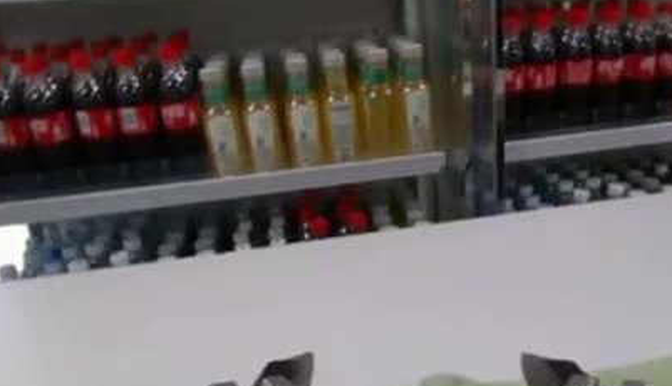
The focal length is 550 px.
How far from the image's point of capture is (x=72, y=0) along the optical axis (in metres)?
1.237

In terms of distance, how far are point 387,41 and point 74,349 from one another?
892mm

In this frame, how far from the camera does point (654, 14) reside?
1093mm

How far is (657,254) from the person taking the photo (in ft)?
1.419

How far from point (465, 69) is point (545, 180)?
0.449 metres

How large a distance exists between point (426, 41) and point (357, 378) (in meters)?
0.825

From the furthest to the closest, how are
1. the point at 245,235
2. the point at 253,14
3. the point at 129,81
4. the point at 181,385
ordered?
1. the point at 253,14
2. the point at 245,235
3. the point at 129,81
4. the point at 181,385

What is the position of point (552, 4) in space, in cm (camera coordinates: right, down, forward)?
(49.6, -43.0, 125.3)

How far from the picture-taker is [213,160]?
1.043 meters

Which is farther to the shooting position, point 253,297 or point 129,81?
point 129,81

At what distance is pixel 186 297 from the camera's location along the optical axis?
44.8cm

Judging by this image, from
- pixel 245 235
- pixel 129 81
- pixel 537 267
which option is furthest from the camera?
pixel 245 235

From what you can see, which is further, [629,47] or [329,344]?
[629,47]

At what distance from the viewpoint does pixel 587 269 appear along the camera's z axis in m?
0.421

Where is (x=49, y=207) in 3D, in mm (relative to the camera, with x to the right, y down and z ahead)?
(-494, 27, 1004)

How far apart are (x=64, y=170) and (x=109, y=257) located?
195mm

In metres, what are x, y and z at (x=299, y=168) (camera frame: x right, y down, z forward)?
(-0.065, -0.043, 1.040)

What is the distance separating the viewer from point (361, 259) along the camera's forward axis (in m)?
0.480

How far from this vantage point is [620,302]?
373 millimetres

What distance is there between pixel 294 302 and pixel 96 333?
14.3 centimetres

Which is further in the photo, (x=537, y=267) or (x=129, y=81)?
(x=129, y=81)

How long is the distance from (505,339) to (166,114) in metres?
0.803

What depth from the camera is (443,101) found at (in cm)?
102.2
